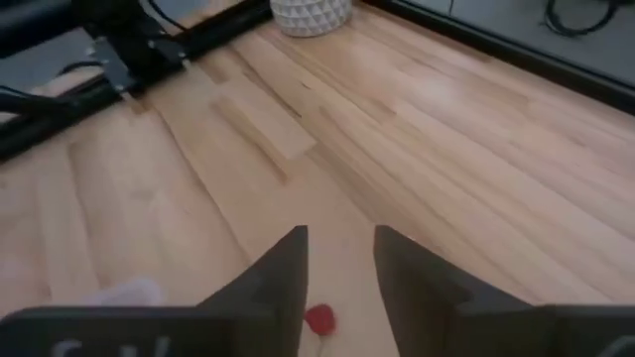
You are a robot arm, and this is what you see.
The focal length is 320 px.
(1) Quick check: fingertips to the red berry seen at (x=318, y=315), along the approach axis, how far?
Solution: 4.3 inches
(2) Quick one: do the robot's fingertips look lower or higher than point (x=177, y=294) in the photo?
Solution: higher
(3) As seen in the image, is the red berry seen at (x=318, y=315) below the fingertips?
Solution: yes
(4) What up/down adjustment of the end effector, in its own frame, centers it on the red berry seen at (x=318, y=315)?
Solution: 5.5 inches down
